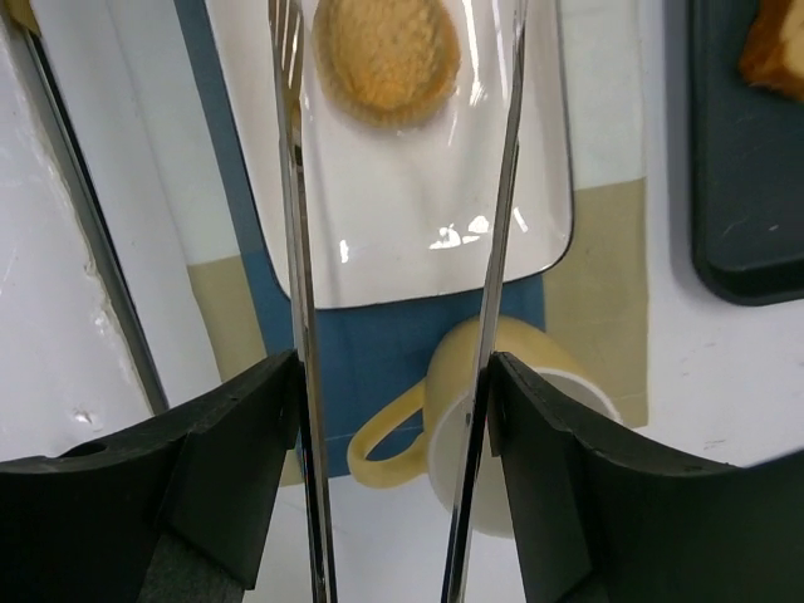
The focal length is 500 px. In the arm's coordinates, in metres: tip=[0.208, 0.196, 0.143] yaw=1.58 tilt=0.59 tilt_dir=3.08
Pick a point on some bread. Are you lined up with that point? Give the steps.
Bread: pixel (385, 57)
Where the gripper would land: (393, 277)
Offset right in the image ≈ -0.002 m
Offset up in the image ≈ 0.100 m
Image right, in the arm's axes = (cos(yaw), sin(yaw)) = (cos(1.58), sin(1.58)) = (-0.009, 1.000)
Image up, in the arm's axes = (-sin(yaw), cos(yaw)) = (-1.000, -0.009)
Move = offset right · image right + offset up · image up = -0.002 · (-0.009, 1.000) + 0.100 · (-1.000, -0.009) = (-0.100, -0.003) m
Target = tip + move = (0.208, 0.196) + (-0.100, -0.003) = (0.108, 0.193) m
Length of the move = √((-0.100)² + (-0.003)²) = 0.100 m
Lined up (within 0.02 m)? 0.100 ≥ 0.02, so no
